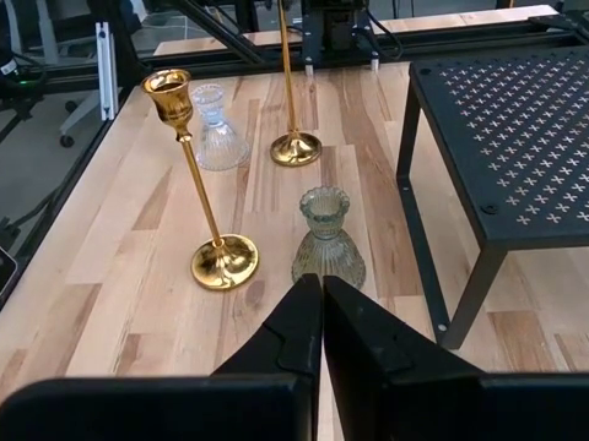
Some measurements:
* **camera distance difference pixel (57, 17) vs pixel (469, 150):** 1.83 m.
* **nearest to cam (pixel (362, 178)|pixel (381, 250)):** Pixel (381, 250).
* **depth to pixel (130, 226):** 0.45 m.
